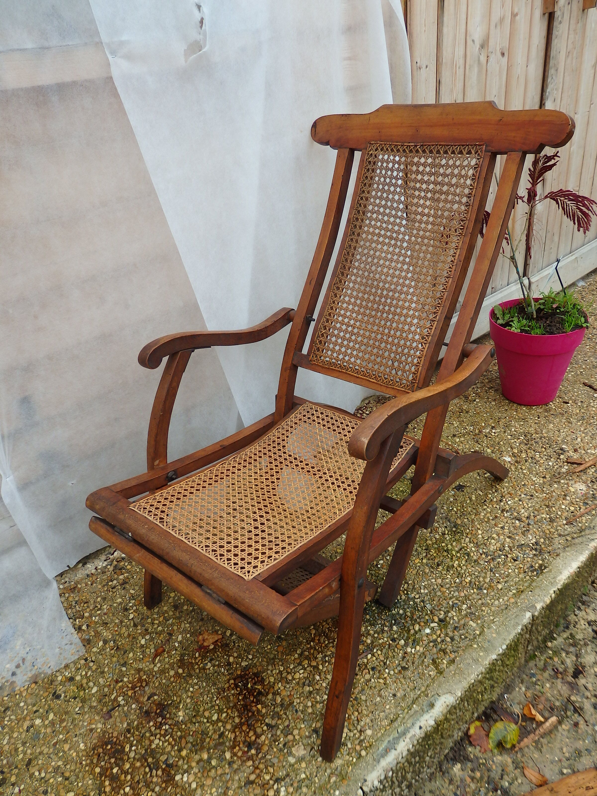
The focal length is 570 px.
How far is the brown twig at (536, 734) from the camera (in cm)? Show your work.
Endpoints: (515, 751), (558, 718)
Physical size ≈ 10.9 cm
Size in pixels = √((558 - 515)² + (751 - 718)²) = 54 px
Depth = focal length × physical size / size in pixels = 570 × 10.9 / 54 = 115.1 cm
